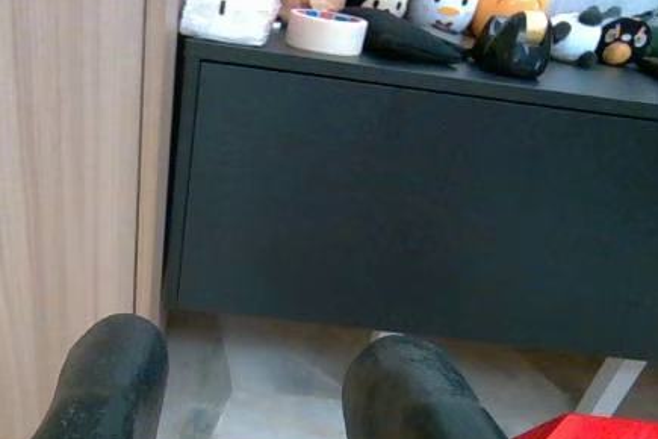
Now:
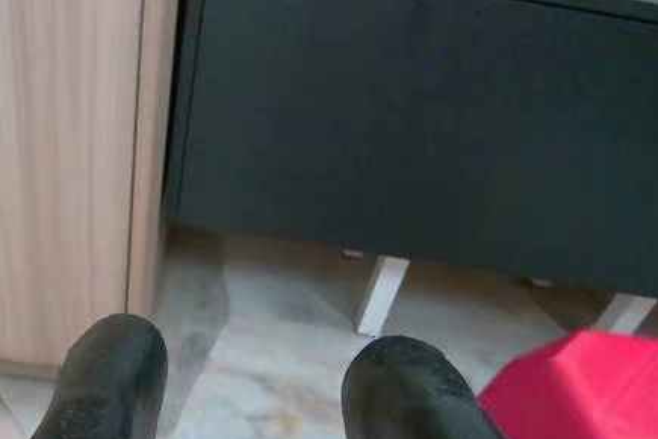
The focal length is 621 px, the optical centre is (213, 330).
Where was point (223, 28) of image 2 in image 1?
[215, 131]
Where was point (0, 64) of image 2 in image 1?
[11, 177]
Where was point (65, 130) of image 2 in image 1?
[72, 233]
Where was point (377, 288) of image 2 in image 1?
hidden
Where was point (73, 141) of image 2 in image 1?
[79, 242]
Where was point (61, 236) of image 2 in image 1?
[68, 329]
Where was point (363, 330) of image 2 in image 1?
hidden
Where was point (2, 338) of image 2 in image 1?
[11, 426]
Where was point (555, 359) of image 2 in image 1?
out of view
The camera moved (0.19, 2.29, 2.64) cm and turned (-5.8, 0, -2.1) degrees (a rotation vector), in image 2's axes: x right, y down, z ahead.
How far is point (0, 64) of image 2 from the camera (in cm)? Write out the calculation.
In image 1: (11, 177)
Lens distortion: small
Corrected for the turn = (11, 177) rotated by (5.8, 0, 2.1) degrees = (12, 101)
Disparity in y = 101 - 64 = 37 px
Pixels from centre = 101 - 330 = -229 px
Depth = (focal length · move down - pixels from centre · move ahead) / disparity = (621 · 2.29 - (-229) · 2.64) / 37 = (1422.09 - (-604.56)) / 37 = 2026.65 / 37 = 54.8 cm
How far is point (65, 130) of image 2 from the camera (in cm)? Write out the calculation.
In image 1: (72, 233)
Lens distortion: small
Corrected for the turn = (72, 233) rotated by (5.8, 0, 2.1) degrees = (74, 162)
Disparity in y = 162 - 130 = 32 px
Pixels from centre = 162 - 330 = -168 px
Depth = (focal length · move down - pixels from centre · move ahead) / disparity = (621 · 2.29 - (-168) · 2.64) / 32 = (1422.09 - (-443.52)) / 32 = 1865.61 / 32 = 58.3 cm
